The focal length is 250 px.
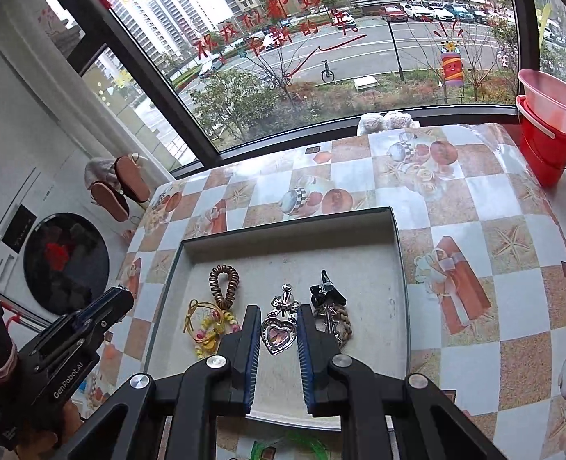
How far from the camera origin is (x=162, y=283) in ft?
1.216

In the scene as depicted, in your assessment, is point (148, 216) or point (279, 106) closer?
point (148, 216)

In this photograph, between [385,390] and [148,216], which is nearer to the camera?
[385,390]

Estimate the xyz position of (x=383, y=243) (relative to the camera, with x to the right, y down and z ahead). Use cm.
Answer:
(10.9, 1.3, 25.9)

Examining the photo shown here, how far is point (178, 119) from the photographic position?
1090 millimetres

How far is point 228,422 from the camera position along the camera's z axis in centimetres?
20.7

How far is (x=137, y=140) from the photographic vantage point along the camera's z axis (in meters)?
1.100

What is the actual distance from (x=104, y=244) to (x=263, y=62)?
1161 mm

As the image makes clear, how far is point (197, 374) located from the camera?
0.066 metres

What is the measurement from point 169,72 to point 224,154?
1.846ft

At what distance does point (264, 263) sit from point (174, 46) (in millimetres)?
1097

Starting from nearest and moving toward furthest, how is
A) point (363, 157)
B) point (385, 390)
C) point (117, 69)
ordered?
point (385, 390) < point (363, 157) < point (117, 69)

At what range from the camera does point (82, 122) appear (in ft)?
2.895

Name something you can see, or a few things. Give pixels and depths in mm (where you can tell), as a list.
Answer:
- tray (397,267)
- yellow bead charm (212,327): 271 mm
- heart pendant (278,331): 122 mm
- brown coil tie (224,282)
- silver clip (331,319): 224 mm
- checked tablecloth (489,200): 223 mm

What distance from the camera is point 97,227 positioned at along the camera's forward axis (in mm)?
1048

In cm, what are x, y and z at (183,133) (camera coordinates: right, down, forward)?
(-50.5, -50.2, 116.3)

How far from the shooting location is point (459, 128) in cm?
30.0

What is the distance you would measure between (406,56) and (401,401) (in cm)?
115.3
